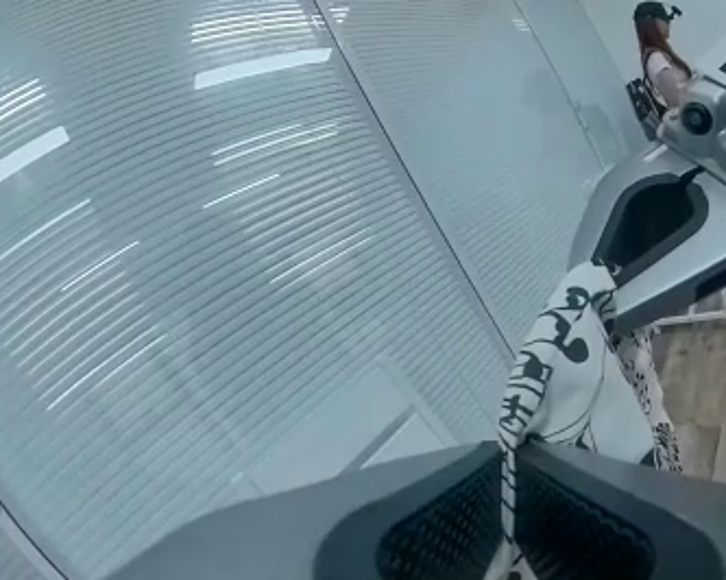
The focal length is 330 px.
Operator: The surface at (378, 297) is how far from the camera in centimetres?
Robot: The depth is 77.5 centimetres.
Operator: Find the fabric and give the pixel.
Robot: (528, 389)
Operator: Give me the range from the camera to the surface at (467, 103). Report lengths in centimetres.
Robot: That's 96.1 centimetres.
